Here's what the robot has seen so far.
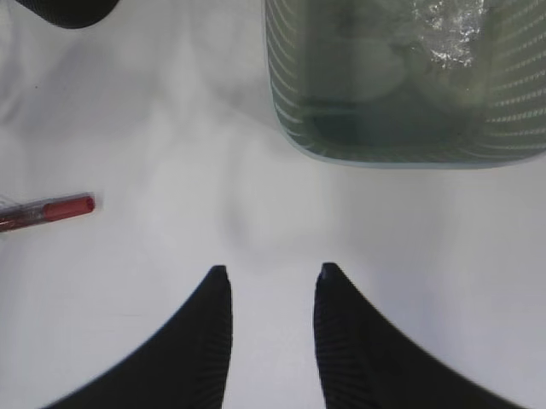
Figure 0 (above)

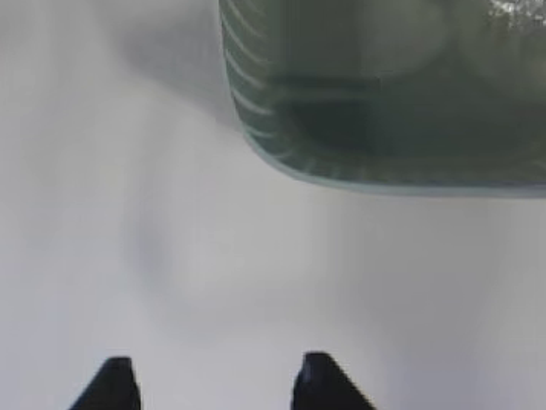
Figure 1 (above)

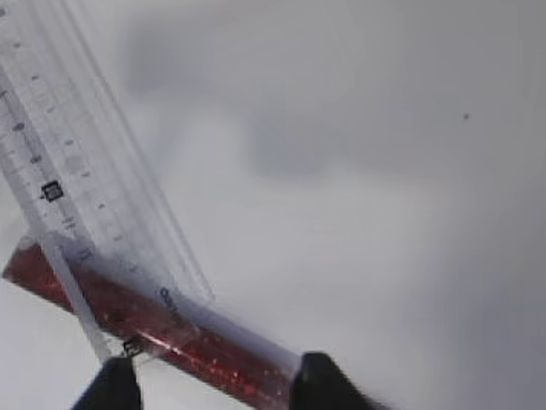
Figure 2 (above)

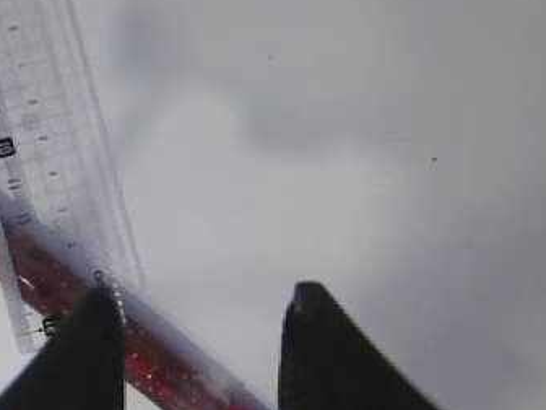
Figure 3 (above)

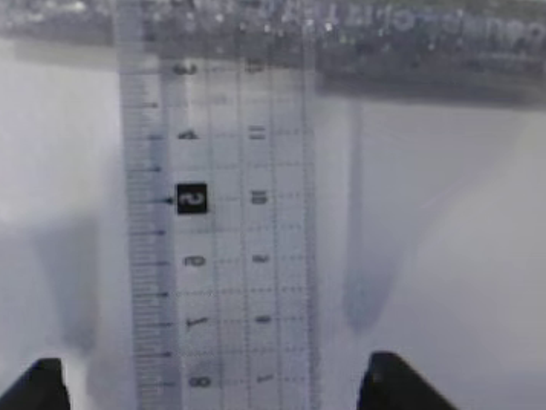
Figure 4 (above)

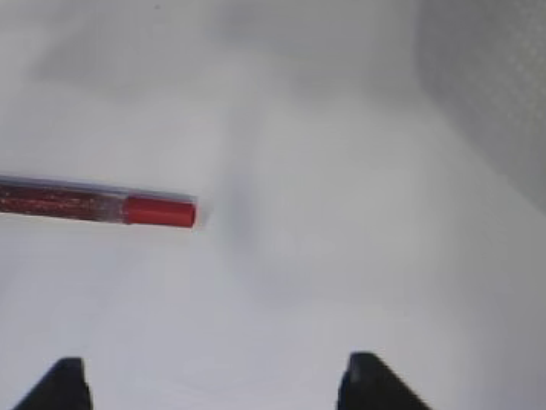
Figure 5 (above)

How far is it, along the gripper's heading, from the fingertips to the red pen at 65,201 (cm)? I'd say 23.2 cm.
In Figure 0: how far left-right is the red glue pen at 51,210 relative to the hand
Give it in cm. 15.5 cm to the left, approximately.
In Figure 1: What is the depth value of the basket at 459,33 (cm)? Approximately 30.9 cm.
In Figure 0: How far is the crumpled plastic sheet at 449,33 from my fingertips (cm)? It measures 23.6 cm.
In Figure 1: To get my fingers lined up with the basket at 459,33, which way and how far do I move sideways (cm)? For the basket at 459,33: 10.6 cm to the right.
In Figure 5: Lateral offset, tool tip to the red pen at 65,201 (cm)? Close to 6.6 cm to the left.
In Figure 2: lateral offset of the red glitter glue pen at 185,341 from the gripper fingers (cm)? About 0.6 cm to the left, I think.
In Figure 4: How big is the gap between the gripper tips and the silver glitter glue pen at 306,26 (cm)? I'd put it at 5.7 cm.
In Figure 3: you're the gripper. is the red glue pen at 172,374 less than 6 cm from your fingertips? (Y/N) N.
